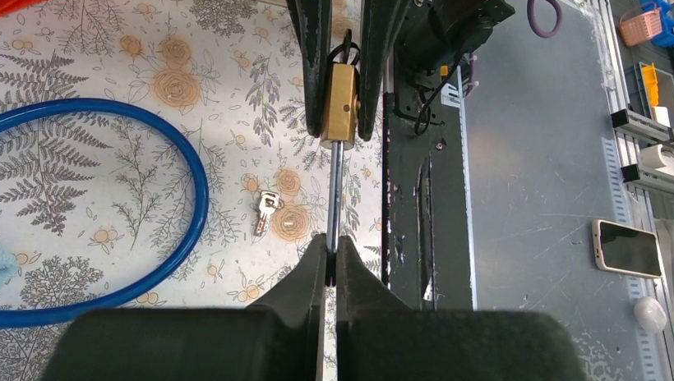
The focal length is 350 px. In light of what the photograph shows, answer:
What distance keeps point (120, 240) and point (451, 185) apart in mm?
374

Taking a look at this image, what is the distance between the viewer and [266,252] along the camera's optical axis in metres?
0.34

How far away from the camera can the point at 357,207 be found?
1.306 ft

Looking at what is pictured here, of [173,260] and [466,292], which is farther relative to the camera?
[466,292]

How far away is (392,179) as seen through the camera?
42.7cm

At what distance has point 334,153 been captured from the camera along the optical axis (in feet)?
0.40

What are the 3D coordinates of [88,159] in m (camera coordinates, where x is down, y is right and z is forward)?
(-0.026, -0.212, 0.300)

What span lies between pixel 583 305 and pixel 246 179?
0.51 meters

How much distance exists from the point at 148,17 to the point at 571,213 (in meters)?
0.63

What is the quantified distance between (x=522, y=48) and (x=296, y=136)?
466 mm

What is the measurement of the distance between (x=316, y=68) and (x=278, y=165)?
257 mm

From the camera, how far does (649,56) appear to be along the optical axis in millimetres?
2494

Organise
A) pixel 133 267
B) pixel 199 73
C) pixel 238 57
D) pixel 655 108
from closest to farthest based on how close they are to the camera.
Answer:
1. pixel 133 267
2. pixel 199 73
3. pixel 238 57
4. pixel 655 108

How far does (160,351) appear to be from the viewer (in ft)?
0.10

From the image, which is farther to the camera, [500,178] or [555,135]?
[555,135]

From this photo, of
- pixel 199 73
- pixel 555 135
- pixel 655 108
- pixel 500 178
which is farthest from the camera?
pixel 655 108

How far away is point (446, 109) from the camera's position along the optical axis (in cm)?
48.9

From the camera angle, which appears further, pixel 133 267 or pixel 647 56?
pixel 647 56

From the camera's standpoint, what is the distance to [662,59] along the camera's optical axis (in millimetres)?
2560

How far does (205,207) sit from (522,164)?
0.46 m

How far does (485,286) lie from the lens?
0.44m

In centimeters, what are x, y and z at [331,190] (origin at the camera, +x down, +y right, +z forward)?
(0.0, -0.2, 13.1)

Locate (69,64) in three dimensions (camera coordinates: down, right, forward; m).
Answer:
(-0.112, -0.237, 0.312)
